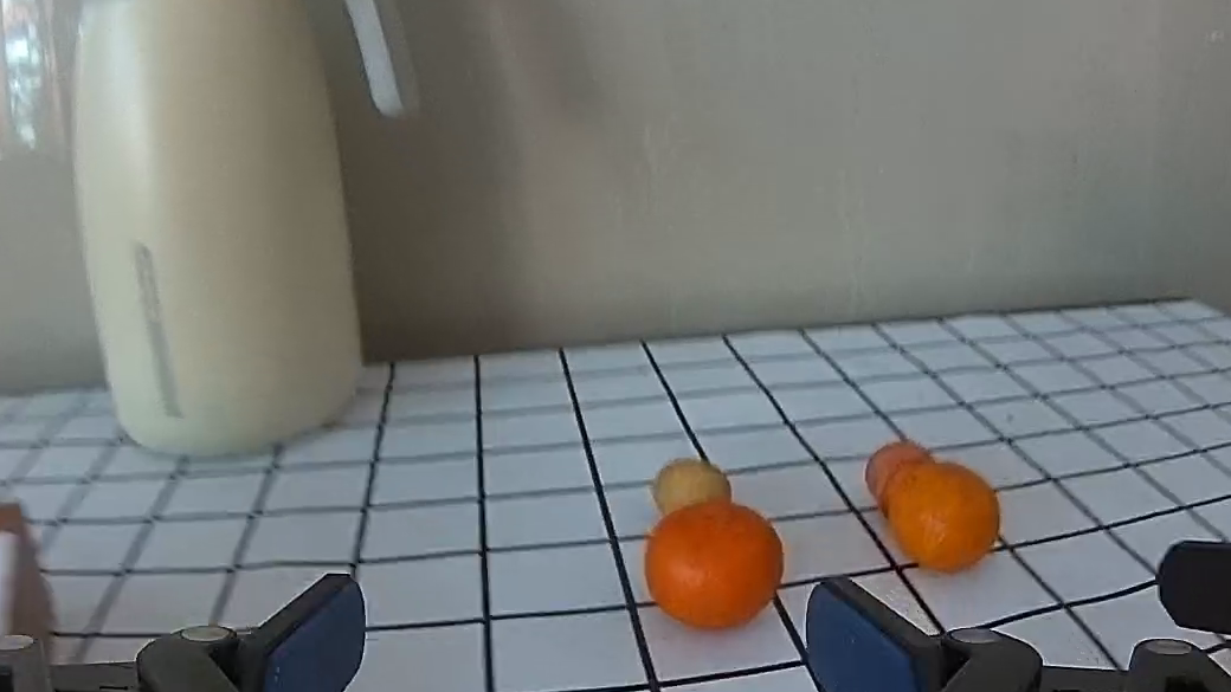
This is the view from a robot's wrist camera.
The width of the tangerine is 43 millimetres.
distance from the box at (17, 567) to the tangerine at (715, 563) is roughly 214 millimetres
The distance between the lens and the box is 228 millimetres.
